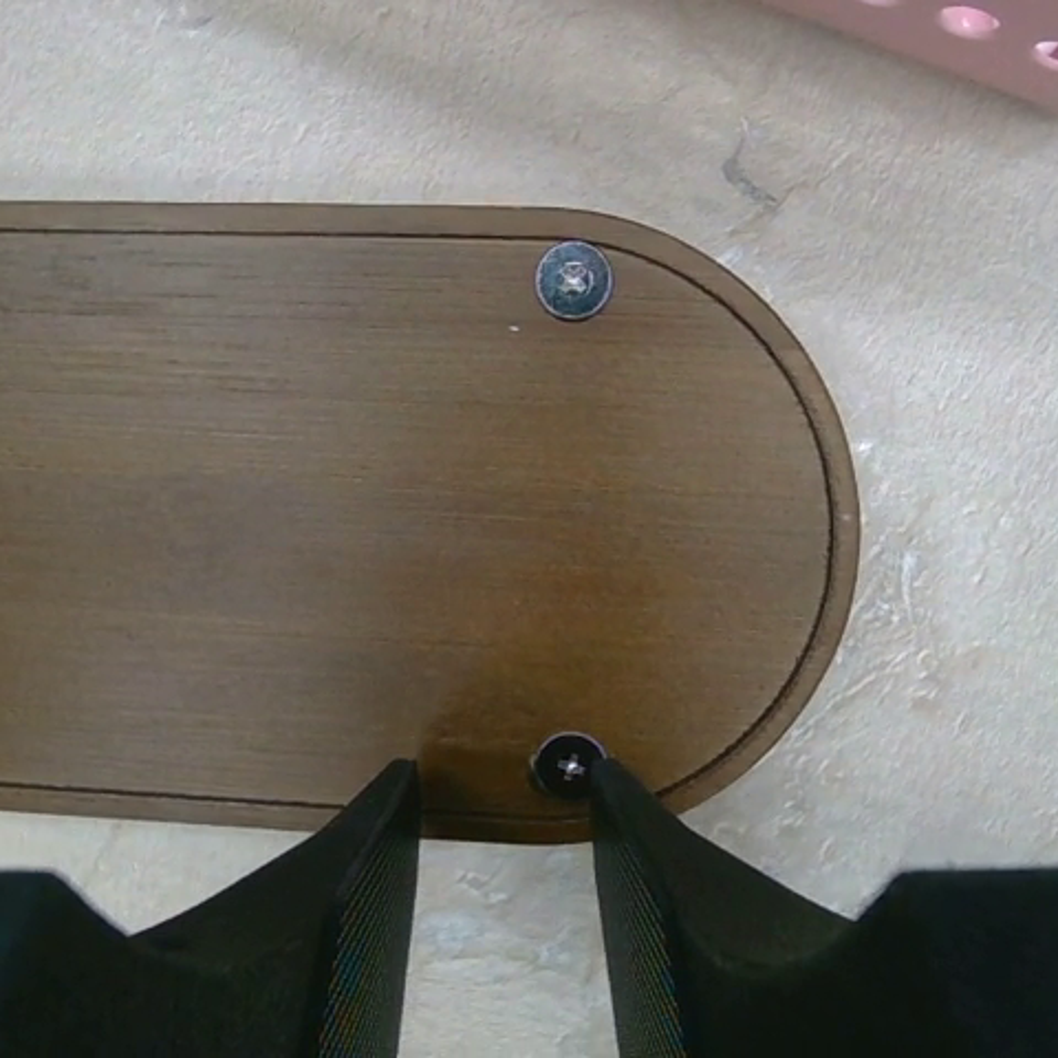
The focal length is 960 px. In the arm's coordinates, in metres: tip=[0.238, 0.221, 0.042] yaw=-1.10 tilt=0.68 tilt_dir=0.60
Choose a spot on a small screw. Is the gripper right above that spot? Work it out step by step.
Small screw: pixel (565, 763)
Where the gripper would land: (522, 725)
Error right in the picture ≈ 0.008 m
Error up in the picture ≈ -0.008 m
Picture right, in the arm's axes = (cos(yaw), sin(yaw)) = (cos(-1.10), sin(-1.10)) = (0.454, -0.891)
Picture up, in the arm's axes = (-sin(yaw), cos(yaw)) = (0.891, 0.454)
Move = error right × picture right + error up × picture up = 0.008 × (0.454, -0.891) + (-0.008) × (0.891, 0.454) = (-0.003, -0.011) m
Target = tip + move = (0.238, 0.221) + (-0.003, -0.011) = (0.235, 0.210) m
Length of the move = √((-0.003)² + (-0.011)²) = 0.011 m
Lined up (within 0.02 m)? 0.011 < 0.02, so yes
